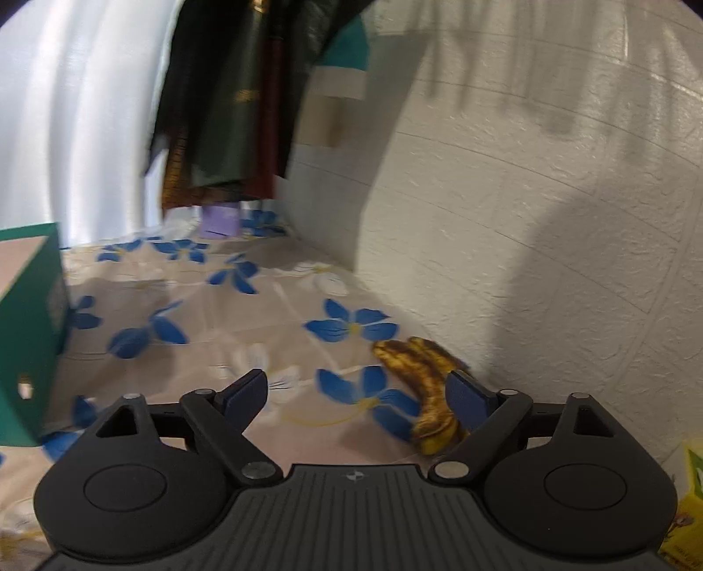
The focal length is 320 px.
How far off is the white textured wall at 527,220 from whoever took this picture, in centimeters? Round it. 30
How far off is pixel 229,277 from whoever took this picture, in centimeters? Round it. 41
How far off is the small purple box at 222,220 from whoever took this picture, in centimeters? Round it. 37
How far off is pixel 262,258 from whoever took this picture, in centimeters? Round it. 50
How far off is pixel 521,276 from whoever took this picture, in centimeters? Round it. 32
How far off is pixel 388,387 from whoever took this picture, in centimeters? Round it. 31
